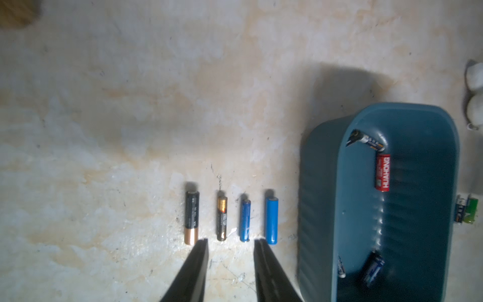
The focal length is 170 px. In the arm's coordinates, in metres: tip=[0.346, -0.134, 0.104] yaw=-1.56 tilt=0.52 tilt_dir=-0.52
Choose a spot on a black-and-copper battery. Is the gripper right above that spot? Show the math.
Black-and-copper battery: at (192, 210)
Going straight down, the gripper lands at: (213, 199)
Offset right in the picture ≈ -0.023 m
Offset up in the picture ≈ -0.005 m
Picture right, in the arm's axes = (cos(yaw), sin(yaw)) = (cos(-1.56), sin(-1.56)) = (0.011, -1.000)
Picture up, in the arm's axes = (-sin(yaw), cos(yaw)) = (1.000, 0.011)
Move = offset right × picture right + offset up × picture up = -0.023 × (0.011, -1.000) + (-0.005) × (1.000, 0.011) = (-0.005, 0.023) m
New position = tip + move = (0.346, -0.134) + (-0.005, 0.023) = (0.341, -0.111) m
Distance to move = √((-0.005)² + 0.023²) = 0.024 m
Lined up (within 0.02 m)? 0.024 ≥ 0.02, so no
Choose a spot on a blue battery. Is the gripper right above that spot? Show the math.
Blue battery: at (272, 201)
Going straight down, the gripper lands at: (213, 199)
Offset right in the picture ≈ 0.063 m
Offset up in the picture ≈ -0.005 m
Picture right, in the arm's axes = (cos(yaw), sin(yaw)) = (cos(-1.56), sin(-1.56)) = (0.011, -1.000)
Picture up, in the arm's axes = (-sin(yaw), cos(yaw)) = (1.000, 0.011)
Move = offset right × picture right + offset up × picture up = 0.063 × (0.011, -1.000) + (-0.005) × (1.000, 0.011) = (-0.004, -0.063) m
New position = tip + move = (0.346, -0.134) + (-0.004, -0.063) = (0.342, -0.197) m
Distance to move = √((-0.004)² + (-0.063)²) = 0.063 m
Lined up (within 0.02 m)? 0.063 ≥ 0.02, so no
